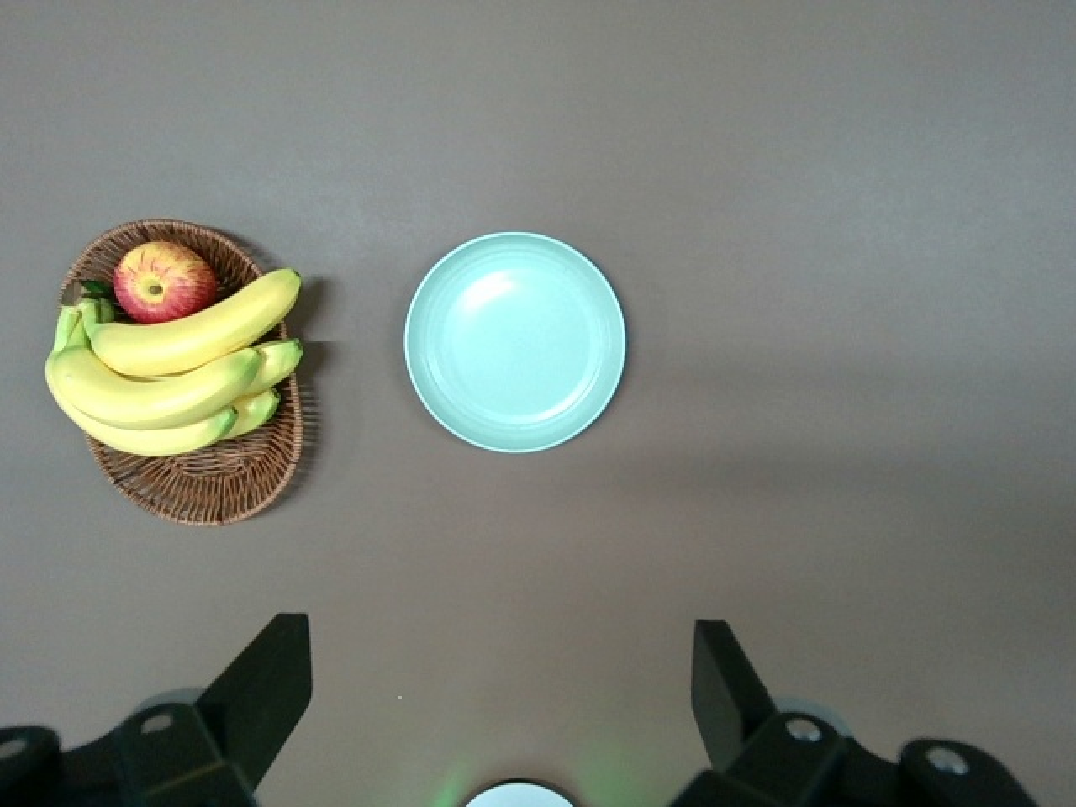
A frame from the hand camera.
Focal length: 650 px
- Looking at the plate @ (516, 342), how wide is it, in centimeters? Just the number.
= 20.1
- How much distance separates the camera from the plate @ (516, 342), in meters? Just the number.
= 0.603
